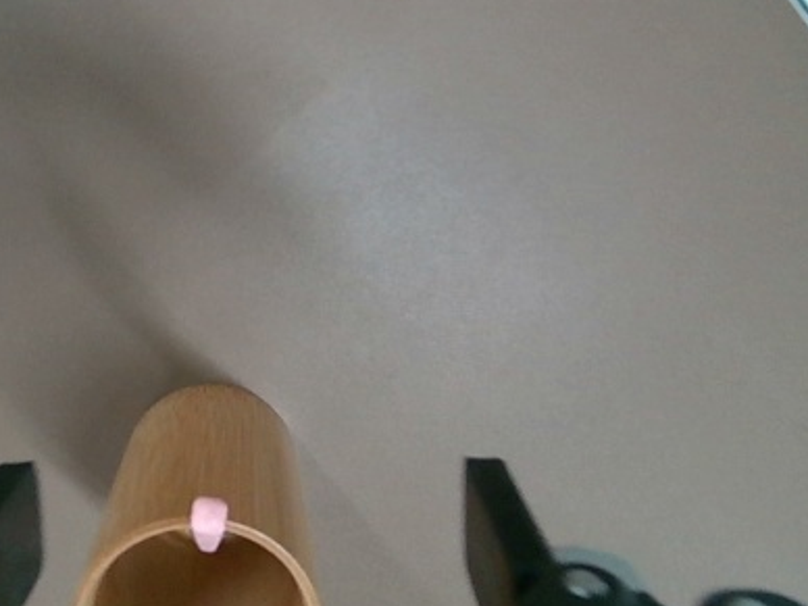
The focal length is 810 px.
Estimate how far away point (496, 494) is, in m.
0.13
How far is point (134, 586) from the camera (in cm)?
31.5
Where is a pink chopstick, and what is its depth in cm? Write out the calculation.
Pixel: (211, 525)
Endpoints: (209, 496), (209, 552)
Apparent span = 552 − 496 = 56 px
True span ≈ 1.7 cm
Distance from the camera = focal length × true span / apparent span = 810 × 1.7 / 56 = 24.6 cm
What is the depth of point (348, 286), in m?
0.37
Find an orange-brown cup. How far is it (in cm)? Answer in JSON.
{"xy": [198, 571], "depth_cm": 34.1}
